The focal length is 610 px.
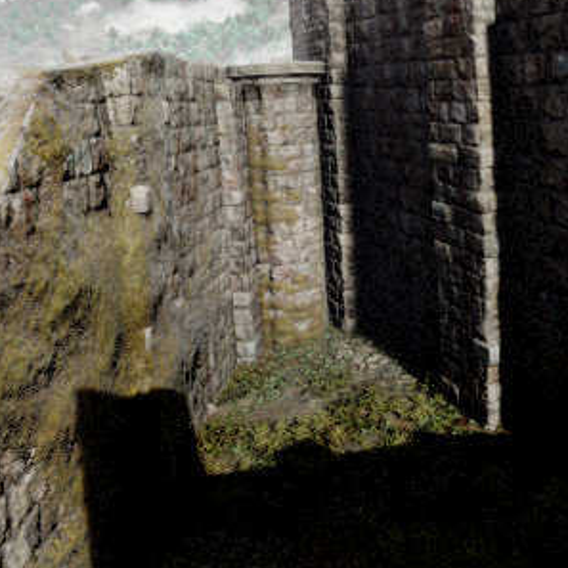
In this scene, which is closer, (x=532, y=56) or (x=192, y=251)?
(x=532, y=56)

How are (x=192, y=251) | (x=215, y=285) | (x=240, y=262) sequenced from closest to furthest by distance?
(x=192, y=251)
(x=215, y=285)
(x=240, y=262)

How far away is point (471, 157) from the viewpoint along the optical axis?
28.8 ft

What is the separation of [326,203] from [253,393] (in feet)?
14.7

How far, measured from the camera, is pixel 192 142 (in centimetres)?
1059

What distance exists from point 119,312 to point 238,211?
200 inches

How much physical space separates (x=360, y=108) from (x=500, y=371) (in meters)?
6.11

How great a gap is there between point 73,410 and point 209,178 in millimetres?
5689

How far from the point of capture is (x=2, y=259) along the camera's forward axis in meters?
5.72

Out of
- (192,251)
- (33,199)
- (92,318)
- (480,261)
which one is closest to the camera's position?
(33,199)

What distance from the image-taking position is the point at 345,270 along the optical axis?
45.6 feet

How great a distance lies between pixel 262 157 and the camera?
514 inches

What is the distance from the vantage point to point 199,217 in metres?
11.2

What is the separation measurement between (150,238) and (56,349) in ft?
6.64

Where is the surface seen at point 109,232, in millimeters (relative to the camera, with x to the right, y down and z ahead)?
(-2057, -680, 7690)

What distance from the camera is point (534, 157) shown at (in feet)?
26.6

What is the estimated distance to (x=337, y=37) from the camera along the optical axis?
12.5m

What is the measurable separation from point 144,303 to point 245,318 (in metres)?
5.30

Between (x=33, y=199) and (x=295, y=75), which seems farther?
(x=295, y=75)

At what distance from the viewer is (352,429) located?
34.5 feet

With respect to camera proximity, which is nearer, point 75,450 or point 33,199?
point 33,199

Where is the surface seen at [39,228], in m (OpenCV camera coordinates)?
(-2.28, -0.58, 6.12)

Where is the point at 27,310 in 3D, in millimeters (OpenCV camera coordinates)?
(-2277, 171, 6030)
